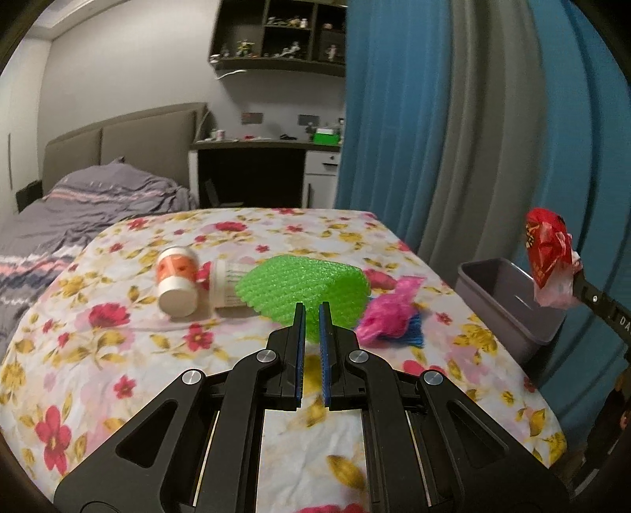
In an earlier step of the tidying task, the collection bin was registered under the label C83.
Which is nearer to us in this shot, the desk at (264, 143) or the blue scrap at (408, 336)?
blue scrap
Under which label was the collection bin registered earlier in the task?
C83
Please compare the pink wrapper at (384, 315) and pixel (360, 248) and say which is nearer to the camera.
pink wrapper at (384, 315)
How far is the white ribbed cup at (228, 282) from where the picture was taken? Answer in meters. Just the number.
0.278
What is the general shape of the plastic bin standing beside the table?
Rectangular, with rounded corners
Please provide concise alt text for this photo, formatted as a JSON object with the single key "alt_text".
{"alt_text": "A robot gripper faces a table with a floral cloth, holding paper cups and crumpled plastic, in a bedroom with curtains."}
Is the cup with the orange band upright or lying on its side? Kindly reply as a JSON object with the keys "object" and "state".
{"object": "cup with orange band", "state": "upright"}
Estimate how far from the lens the blue curtain at (394, 118) is. Answer in meters. Just the number.
0.789
